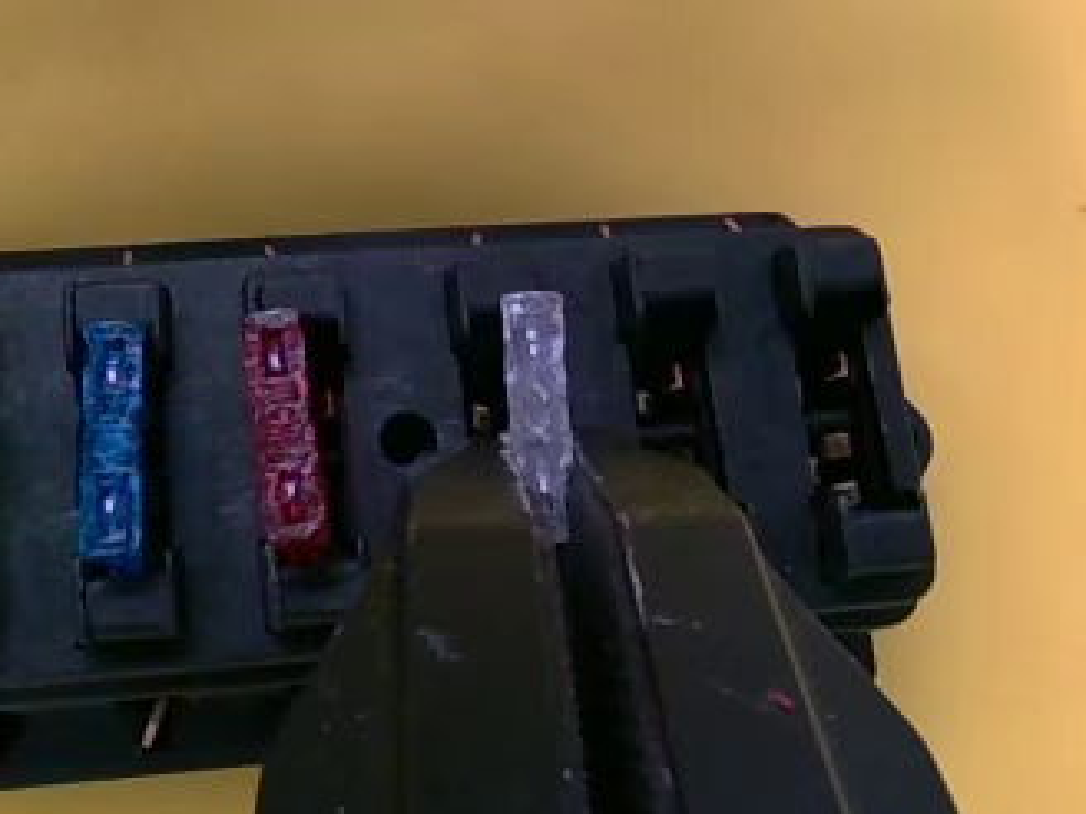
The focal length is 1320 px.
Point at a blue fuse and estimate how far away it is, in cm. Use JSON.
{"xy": [110, 385], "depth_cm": 11.0}
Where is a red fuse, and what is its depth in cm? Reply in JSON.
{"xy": [279, 395], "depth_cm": 10.9}
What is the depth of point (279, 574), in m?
0.11
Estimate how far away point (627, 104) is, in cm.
14.8
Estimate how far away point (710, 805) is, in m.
0.06
